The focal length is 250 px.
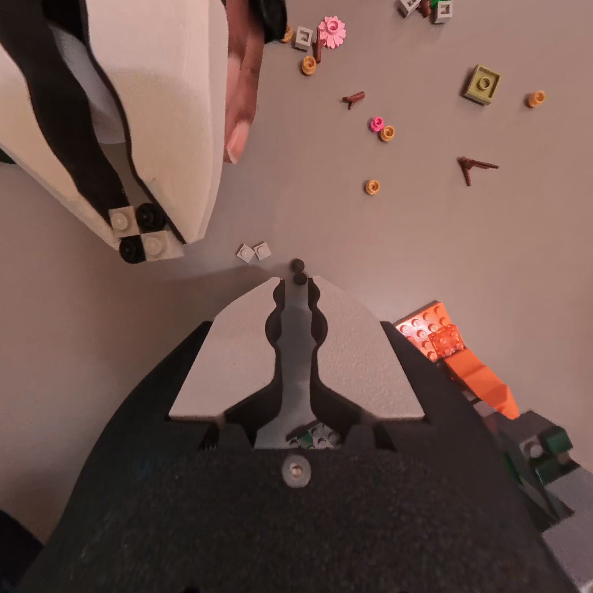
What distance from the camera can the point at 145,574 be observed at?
0.038 metres

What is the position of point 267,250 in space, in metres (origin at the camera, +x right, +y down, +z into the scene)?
(-0.017, -0.027, 0.146)

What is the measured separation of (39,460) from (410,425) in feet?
0.733

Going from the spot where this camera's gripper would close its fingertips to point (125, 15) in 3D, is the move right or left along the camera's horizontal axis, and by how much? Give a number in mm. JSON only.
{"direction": "left", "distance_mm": 34}

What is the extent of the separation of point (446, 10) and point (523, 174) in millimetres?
101

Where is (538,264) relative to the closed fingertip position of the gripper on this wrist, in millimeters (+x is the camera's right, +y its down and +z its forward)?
(154, -12, 14)

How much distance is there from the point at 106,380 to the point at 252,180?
0.493 feet

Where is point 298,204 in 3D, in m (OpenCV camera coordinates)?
(0.001, -0.055, 0.148)

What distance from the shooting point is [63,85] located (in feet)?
0.206

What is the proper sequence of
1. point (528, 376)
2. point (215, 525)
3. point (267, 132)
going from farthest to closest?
1. point (528, 376)
2. point (267, 132)
3. point (215, 525)

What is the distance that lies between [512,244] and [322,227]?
12.1 cm

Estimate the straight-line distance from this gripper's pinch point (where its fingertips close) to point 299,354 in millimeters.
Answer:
47

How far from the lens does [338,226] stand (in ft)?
0.493

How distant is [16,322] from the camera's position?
14.7 cm

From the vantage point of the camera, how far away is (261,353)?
0.266 ft

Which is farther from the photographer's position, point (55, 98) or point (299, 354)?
point (299, 354)

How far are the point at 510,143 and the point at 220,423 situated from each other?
21.2cm

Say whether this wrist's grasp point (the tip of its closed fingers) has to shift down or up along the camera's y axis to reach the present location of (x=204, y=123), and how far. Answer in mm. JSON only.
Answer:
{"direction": "up", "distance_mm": 33}

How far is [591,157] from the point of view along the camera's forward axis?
0.152 metres

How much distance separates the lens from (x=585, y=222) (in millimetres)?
157

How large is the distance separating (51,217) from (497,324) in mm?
278

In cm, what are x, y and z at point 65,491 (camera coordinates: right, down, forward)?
(-14.8, 12.5, 15.9)

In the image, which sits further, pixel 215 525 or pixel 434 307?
pixel 434 307

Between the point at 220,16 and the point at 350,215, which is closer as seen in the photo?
the point at 220,16

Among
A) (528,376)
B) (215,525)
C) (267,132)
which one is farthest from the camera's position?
(528,376)

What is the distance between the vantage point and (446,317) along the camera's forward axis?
0.510 feet

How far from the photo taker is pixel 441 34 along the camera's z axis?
141mm
